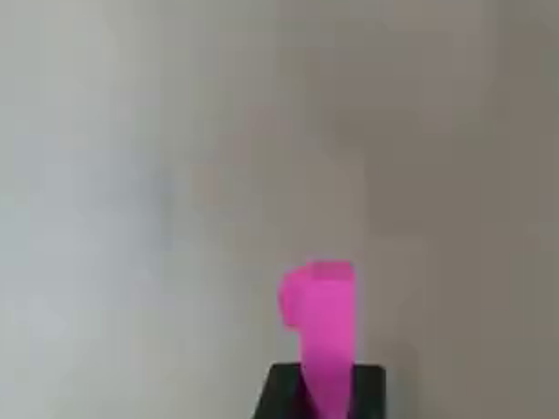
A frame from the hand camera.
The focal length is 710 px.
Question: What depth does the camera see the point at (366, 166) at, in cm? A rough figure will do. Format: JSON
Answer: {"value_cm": 20}

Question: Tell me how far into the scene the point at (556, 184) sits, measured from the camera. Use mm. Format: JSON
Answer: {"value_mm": 197}

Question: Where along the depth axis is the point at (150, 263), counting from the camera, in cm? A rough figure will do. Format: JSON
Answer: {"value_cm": 22}

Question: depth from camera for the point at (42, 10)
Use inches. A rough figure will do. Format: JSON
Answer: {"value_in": 8}

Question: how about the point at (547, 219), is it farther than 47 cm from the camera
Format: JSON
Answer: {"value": false}

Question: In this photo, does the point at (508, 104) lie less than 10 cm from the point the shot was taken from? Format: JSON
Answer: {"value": false}

